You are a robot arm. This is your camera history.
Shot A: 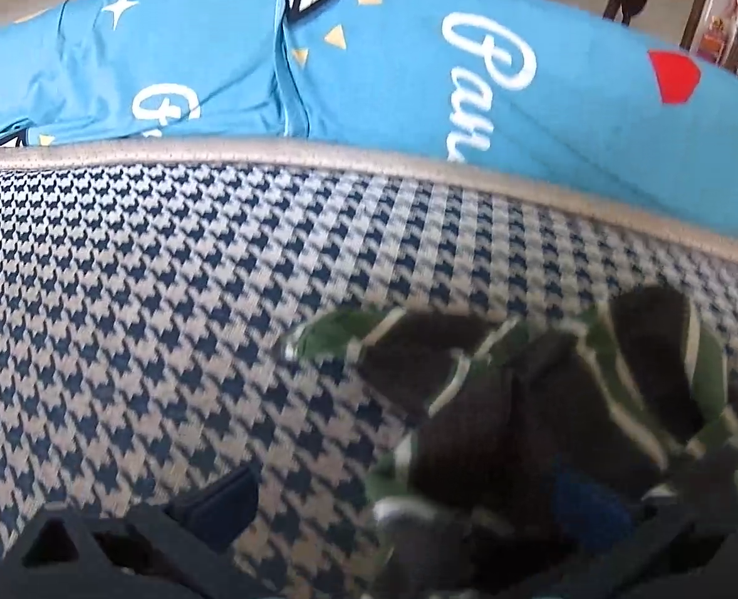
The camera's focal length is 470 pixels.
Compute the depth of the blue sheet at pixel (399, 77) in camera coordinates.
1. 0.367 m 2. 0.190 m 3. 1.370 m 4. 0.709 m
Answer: 1. 0.367 m
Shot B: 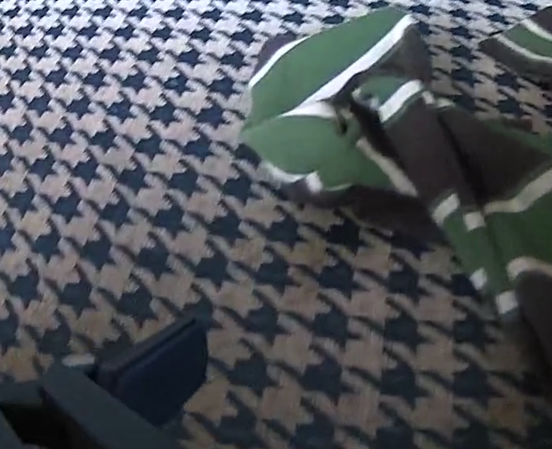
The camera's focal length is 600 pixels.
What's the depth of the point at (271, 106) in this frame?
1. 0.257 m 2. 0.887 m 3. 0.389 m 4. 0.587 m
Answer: 1. 0.257 m
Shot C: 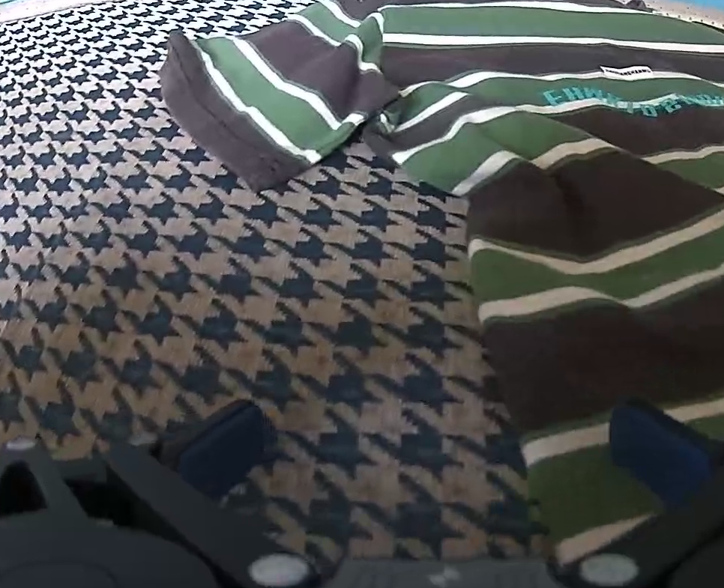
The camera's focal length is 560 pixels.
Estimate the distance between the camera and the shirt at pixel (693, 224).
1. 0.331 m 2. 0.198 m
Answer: 2. 0.198 m
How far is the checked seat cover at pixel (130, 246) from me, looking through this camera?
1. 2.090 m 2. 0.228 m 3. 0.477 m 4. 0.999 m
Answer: 2. 0.228 m
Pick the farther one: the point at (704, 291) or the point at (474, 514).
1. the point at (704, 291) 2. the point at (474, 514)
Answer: 1. the point at (704, 291)
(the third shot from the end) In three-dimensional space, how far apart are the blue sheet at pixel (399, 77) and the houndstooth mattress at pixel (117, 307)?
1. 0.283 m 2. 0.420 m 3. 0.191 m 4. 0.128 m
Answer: 1. 0.283 m
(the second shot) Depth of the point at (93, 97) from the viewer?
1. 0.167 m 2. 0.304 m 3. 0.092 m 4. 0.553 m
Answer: 2. 0.304 m
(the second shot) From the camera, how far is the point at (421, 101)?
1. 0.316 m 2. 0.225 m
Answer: 2. 0.225 m
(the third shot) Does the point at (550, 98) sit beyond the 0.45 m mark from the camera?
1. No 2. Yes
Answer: 1. No
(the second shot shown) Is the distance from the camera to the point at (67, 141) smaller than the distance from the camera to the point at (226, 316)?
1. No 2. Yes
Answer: 1. No
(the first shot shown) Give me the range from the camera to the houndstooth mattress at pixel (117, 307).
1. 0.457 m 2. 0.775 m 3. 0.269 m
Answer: 3. 0.269 m
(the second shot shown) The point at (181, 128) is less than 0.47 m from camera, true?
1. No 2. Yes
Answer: 2. Yes
